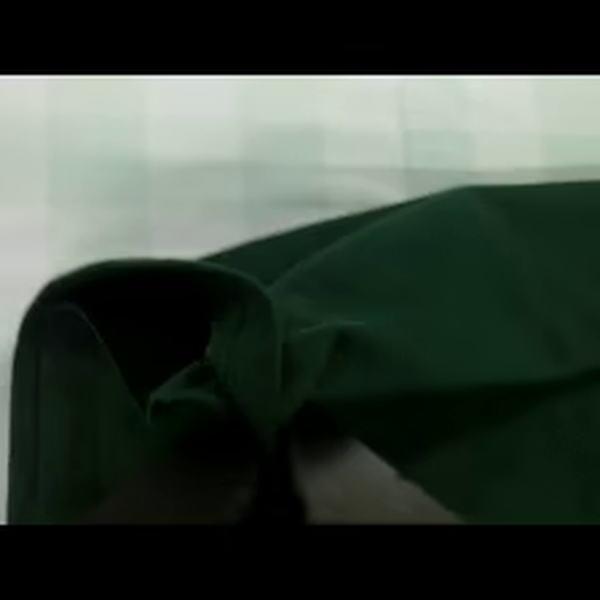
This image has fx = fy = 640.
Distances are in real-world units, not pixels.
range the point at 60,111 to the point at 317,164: 11 cm
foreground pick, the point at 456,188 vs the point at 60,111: the point at 60,111
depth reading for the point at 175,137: 27 cm
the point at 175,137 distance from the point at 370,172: 9 cm
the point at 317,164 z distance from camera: 28 cm
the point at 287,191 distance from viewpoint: 28 cm
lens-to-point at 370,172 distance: 29 cm
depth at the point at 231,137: 27 cm
